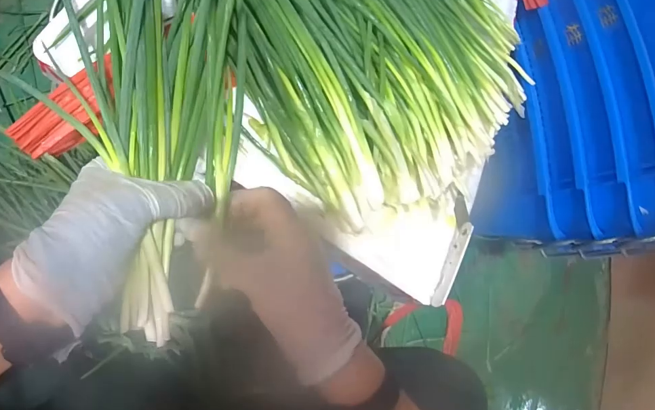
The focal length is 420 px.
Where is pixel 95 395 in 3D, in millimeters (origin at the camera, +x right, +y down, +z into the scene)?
(-194, 168, 293)

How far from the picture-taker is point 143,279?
24.4 cm

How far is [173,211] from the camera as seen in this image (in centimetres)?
23.1

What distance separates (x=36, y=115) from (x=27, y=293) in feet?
0.523

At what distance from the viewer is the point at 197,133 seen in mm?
262

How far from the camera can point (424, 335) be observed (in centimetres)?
84.9

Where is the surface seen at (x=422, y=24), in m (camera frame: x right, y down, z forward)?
(0.117, -0.201, 0.437)

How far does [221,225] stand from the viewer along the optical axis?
0.262 m

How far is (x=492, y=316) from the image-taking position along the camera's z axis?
0.964 m

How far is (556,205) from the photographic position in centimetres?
62.3

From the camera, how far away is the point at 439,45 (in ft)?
1.439

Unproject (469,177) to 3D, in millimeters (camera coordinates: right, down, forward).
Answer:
(151, -29, 420)

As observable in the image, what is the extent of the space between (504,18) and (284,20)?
415 mm

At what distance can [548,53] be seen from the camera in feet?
2.002
